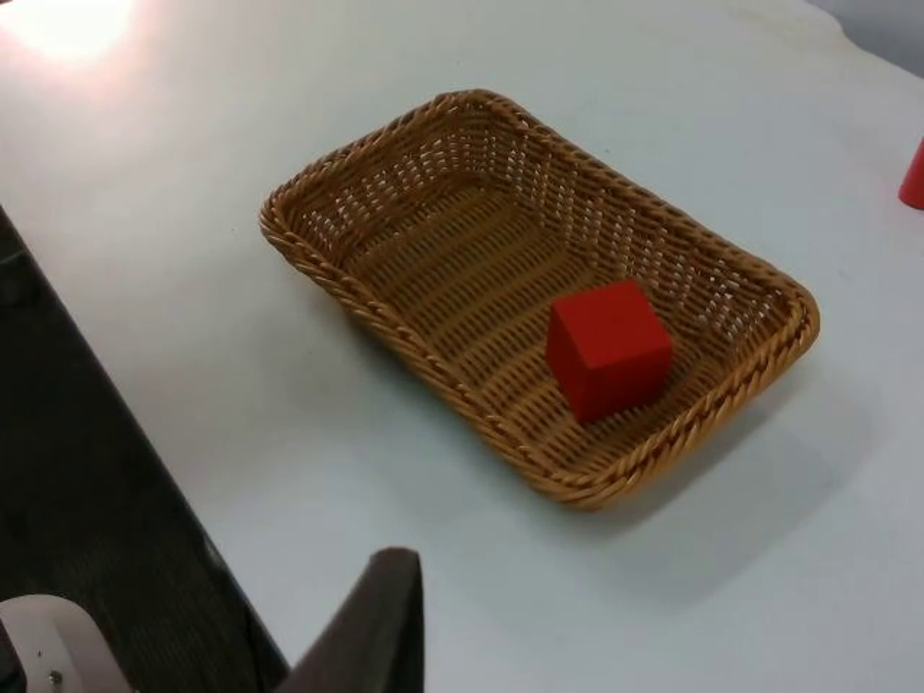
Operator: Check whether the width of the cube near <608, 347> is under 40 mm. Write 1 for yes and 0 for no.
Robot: 0
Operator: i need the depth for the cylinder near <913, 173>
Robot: 612 mm.
